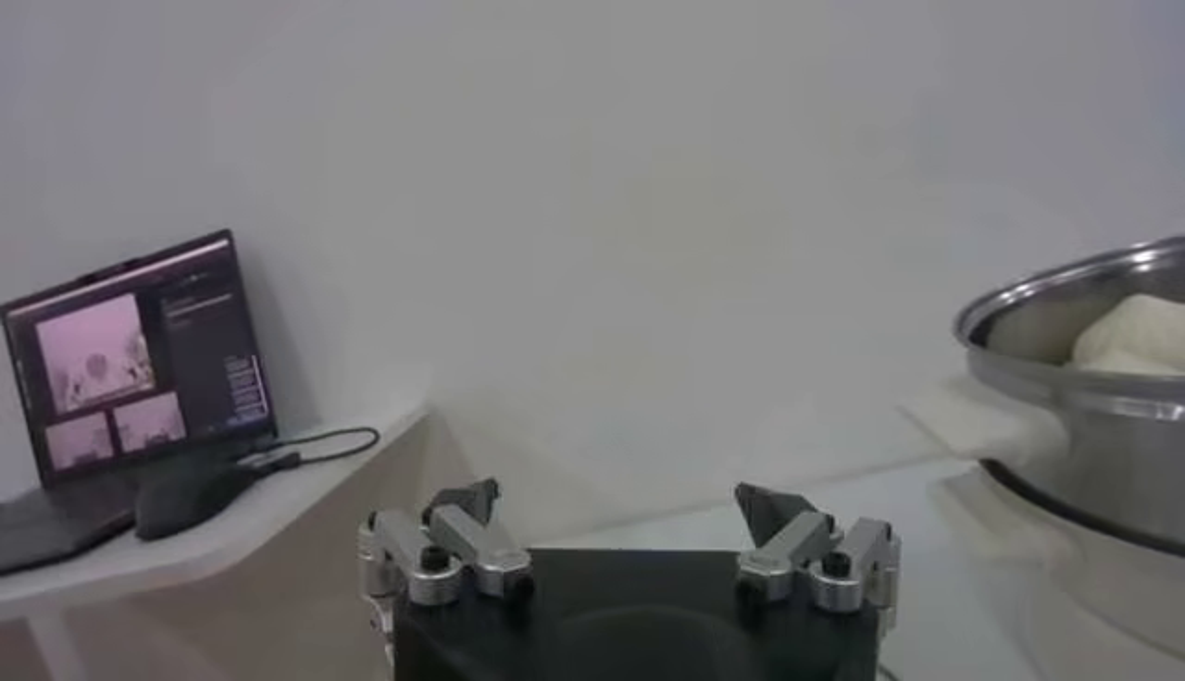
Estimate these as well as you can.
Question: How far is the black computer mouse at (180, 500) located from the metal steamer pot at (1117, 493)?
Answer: 59.4 cm.

